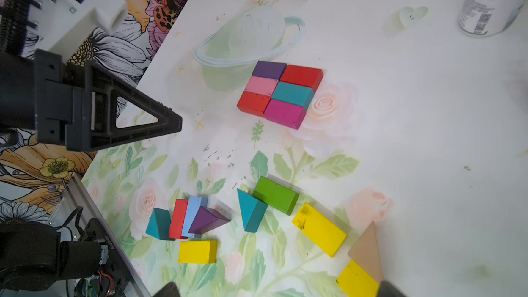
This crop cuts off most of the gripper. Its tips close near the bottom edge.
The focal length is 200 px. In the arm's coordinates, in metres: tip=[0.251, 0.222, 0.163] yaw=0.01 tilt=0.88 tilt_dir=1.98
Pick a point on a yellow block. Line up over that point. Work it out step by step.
Yellow block: at (356, 287)
Spot straight below the gripper: (334, 266)
Gap right in the image ≈ 0.023 m
Gap up in the image ≈ -0.017 m
Image right, in the arm's axes = (cos(yaw), sin(yaw)) = (cos(0.01), sin(0.01)) = (1.000, 0.010)
Image up, in the arm's axes = (-sin(yaw), cos(yaw)) = (-0.010, 1.000)
Move = gap right × image right + gap up × image up = 0.023 × (1.000, 0.010) + (-0.017) × (-0.010, 1.000) = (0.023, -0.017) m
Goal = tip + move = (0.251, 0.222) + (0.023, -0.017) = (0.274, 0.205) m
Length of the move = √(0.023² + (-0.017)²) = 0.029 m
Lined up to begin with (within 0.02 m)? 0.029 ≥ 0.02, so no
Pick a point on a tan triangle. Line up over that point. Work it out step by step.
Tan triangle: at (367, 255)
Spot straight below the gripper: (334, 266)
Gap right in the image ≈ 0.037 m
Gap up in the image ≈ 0.012 m
Image right, in the arm's axes = (cos(yaw), sin(yaw)) = (cos(0.01), sin(0.01)) = (1.000, 0.010)
Image up, in the arm's axes = (-sin(yaw), cos(yaw)) = (-0.010, 1.000)
Move = gap right × image right + gap up × image up = 0.037 × (1.000, 0.010) + 0.012 × (-0.010, 1.000) = (0.037, 0.012) m
Goal = tip + move = (0.251, 0.222) + (0.037, 0.012) = (0.288, 0.234) m
Length of the move = √(0.037² + 0.012²) = 0.039 m
Lined up to begin with (within 0.02 m)? 0.039 ≥ 0.02, so no
